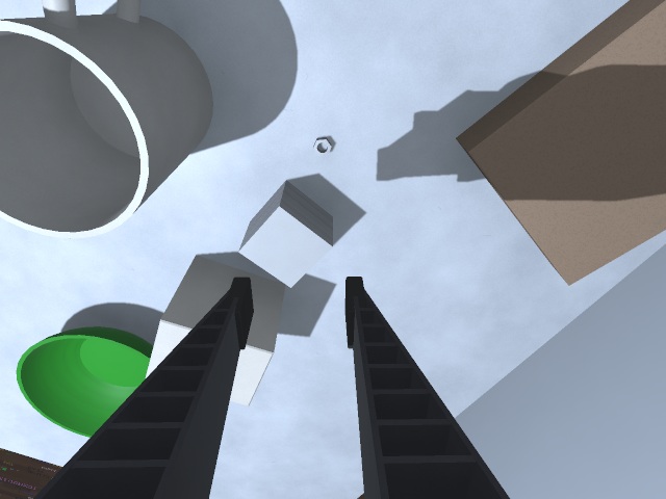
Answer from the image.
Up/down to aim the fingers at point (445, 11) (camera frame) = Up.
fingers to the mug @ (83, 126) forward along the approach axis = 106 millimetres.
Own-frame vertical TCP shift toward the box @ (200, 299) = Down.
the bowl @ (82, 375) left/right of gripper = Left.
